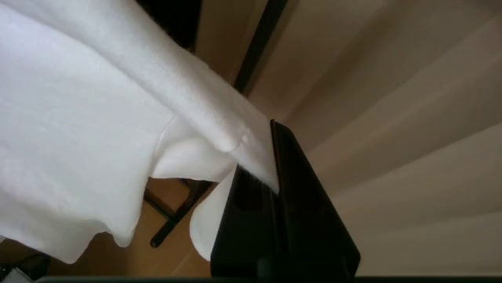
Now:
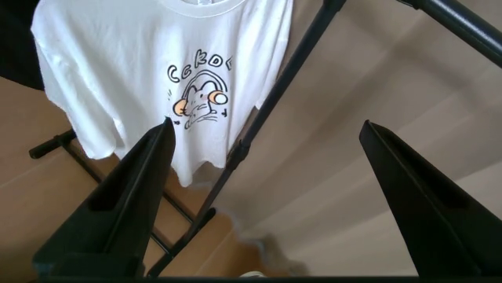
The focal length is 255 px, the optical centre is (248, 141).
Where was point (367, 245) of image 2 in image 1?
[373, 203]
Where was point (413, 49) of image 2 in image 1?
out of view
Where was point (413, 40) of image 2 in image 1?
out of view
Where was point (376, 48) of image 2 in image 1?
out of view
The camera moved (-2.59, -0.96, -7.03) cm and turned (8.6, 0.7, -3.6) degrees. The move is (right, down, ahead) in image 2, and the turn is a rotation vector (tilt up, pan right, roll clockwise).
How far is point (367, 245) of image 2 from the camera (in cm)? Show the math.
Match in image 1: (373, 203)
Lens distortion: small
Corrected for the turn = (373, 203) rotated by (-8.6, -0.7, 3.6) degrees = (370, 253)
Parallax in y = 253 - 245 = 8 px, too small to triangulate
Depth by eye ≈ 73.6 cm
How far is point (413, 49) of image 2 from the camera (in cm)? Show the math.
Match in image 1: out of view, so can't triangulate
Depth by eye ≈ 37.7 cm
